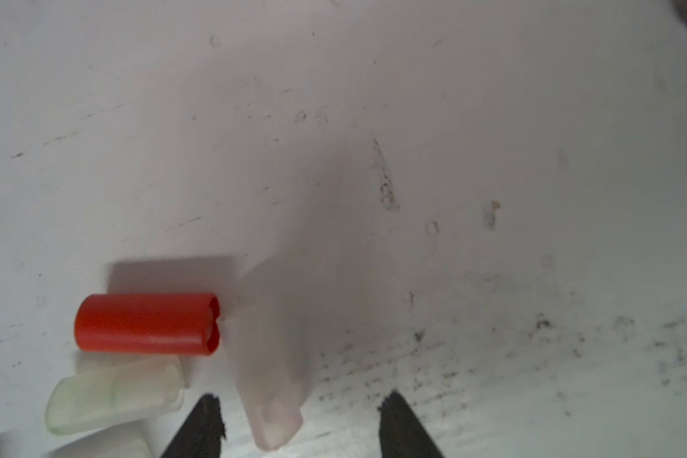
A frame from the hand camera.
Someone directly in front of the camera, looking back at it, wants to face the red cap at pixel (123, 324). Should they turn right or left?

right

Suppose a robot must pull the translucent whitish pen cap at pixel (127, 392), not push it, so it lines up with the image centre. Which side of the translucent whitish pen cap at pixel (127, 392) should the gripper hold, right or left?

right

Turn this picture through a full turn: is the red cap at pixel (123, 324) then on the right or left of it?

left

